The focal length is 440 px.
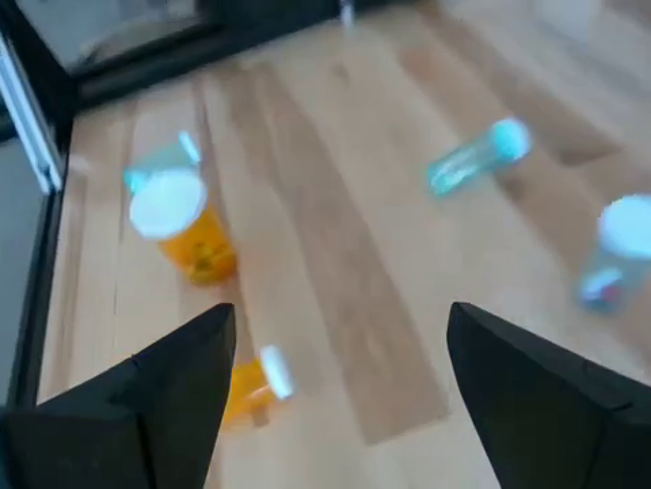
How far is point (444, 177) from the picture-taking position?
29.1cm

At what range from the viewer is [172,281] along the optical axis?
0.296 m

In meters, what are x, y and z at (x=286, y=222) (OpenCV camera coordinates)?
(-0.027, -0.016, 0.308)

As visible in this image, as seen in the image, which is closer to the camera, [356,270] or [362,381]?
[362,381]

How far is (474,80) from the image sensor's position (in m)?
0.358

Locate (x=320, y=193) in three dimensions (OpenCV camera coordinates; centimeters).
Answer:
(-0.4, -3.7, 31.9)

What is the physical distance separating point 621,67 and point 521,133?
12.3 centimetres

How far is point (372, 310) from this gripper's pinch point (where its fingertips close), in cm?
14.9

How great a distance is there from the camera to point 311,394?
0.765ft

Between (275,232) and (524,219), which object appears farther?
(275,232)

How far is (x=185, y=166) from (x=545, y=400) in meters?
0.340

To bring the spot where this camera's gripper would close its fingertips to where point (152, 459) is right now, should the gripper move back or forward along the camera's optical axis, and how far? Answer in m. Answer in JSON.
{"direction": "back", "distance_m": 0.049}

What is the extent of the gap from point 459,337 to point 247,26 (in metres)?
0.444

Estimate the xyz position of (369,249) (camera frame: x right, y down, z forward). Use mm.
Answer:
(28, 3, 281)

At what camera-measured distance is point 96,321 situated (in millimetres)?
289

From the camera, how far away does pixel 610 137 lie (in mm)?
296

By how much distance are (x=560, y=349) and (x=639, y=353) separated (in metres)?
0.175

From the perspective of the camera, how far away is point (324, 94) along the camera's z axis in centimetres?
38.9

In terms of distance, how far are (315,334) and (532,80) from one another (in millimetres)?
260

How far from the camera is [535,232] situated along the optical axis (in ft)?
0.872

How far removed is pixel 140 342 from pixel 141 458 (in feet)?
0.779

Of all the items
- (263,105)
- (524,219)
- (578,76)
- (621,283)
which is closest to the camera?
(621,283)

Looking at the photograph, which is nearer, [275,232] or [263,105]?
[275,232]

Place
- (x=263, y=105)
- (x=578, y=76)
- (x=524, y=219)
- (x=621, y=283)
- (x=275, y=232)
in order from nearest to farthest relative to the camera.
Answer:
(x=621, y=283)
(x=524, y=219)
(x=275, y=232)
(x=578, y=76)
(x=263, y=105)

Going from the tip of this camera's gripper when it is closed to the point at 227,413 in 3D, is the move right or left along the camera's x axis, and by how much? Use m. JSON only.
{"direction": "left", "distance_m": 0.058}

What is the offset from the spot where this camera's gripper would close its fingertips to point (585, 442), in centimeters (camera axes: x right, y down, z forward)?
(3.2, 0.9, -4.6)

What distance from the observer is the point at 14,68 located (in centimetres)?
37.8
